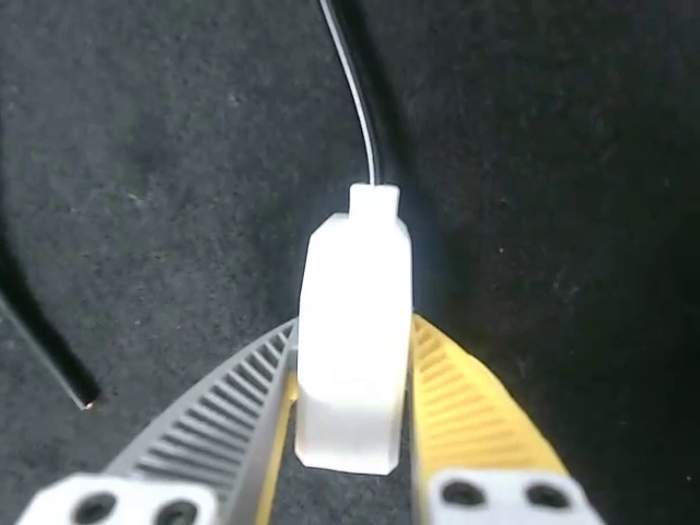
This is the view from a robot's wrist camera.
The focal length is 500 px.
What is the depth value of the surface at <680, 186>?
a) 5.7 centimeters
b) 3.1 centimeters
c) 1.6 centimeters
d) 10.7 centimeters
d)
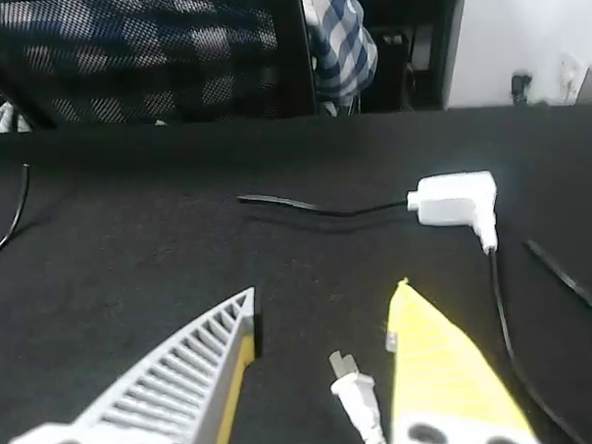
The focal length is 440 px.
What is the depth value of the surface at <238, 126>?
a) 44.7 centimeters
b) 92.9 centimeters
a)
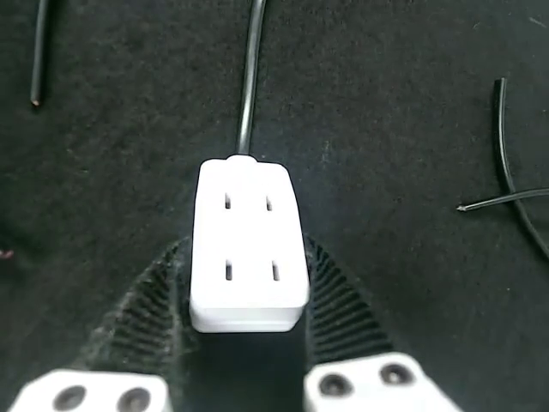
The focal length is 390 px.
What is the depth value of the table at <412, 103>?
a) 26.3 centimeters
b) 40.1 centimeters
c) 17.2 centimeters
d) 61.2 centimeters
c)
